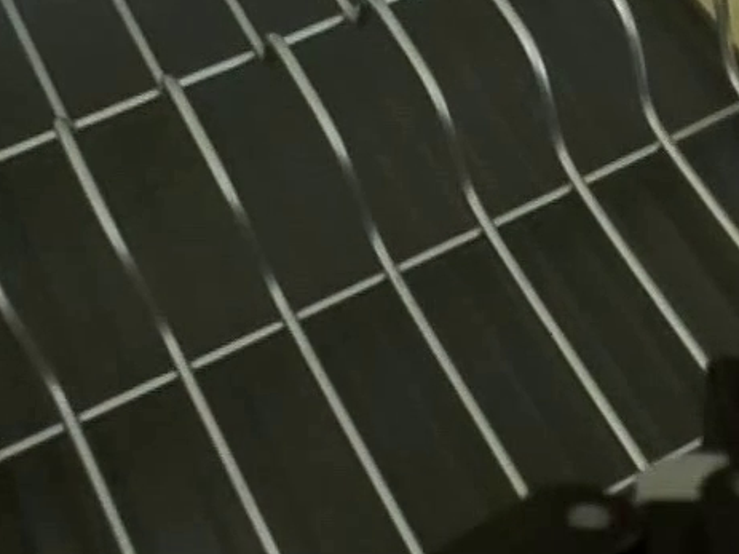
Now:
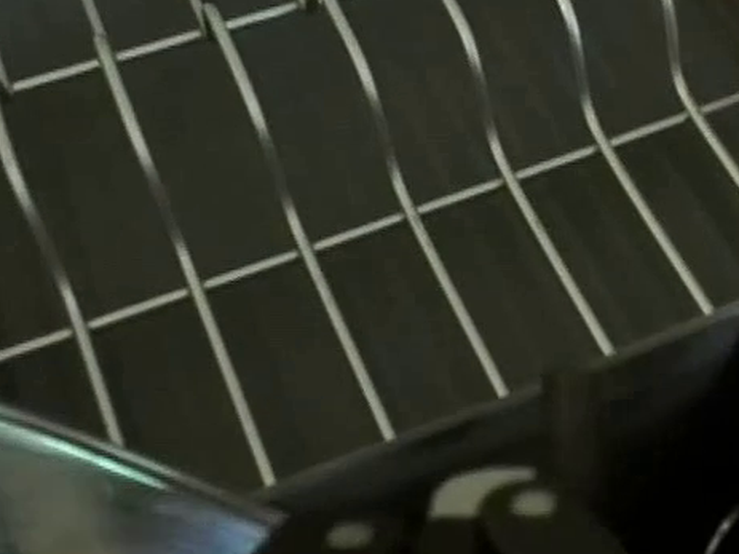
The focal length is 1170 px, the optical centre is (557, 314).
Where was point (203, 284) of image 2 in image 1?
[191, 365]
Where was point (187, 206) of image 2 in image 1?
[163, 283]
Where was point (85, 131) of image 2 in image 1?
[48, 204]
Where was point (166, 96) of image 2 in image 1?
[126, 158]
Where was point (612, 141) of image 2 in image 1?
[586, 178]
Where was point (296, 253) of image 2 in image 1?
[280, 323]
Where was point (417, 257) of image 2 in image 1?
[403, 319]
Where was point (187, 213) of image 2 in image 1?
[164, 290]
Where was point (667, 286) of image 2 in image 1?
[655, 328]
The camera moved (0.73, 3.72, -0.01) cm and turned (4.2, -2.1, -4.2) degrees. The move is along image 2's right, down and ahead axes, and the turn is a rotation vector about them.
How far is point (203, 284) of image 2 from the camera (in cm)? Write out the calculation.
Match in image 1: (191, 365)
Lens distortion: small
With the camera's turn undone = (191, 365) rotated by (-4.2, 2.1, 4.2) degrees = (230, 425)
Shift in y = 425 - 284 = 141 px
Pixels from centre = 425 - 314 = 111 px
Depth = (focal length · move down - pixels from centre · move ahead) / shift = (1170 · 3.72 - 111 · (-0.01)) / 141 = (4352.4 - (-1.11)) / 141 = 4353.51 / 141 = 30.9 cm
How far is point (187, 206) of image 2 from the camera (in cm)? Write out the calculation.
Match in image 1: (163, 283)
Lens distortion: small
With the camera's turn undone = (163, 283) rotated by (-4.2, 2.1, 4.2) degrees = (210, 342)
Shift in y = 342 - 206 = 136 px
Pixels from centre = 342 - 314 = 28 px
Depth = (focal length · move down - pixels from centre · move ahead) / shift = (1170 · 3.72 - 28 · (-0.01)) / 136 = (4352.4 - (-0.28)) / 136 = 4352.68 / 136 = 32.0 cm
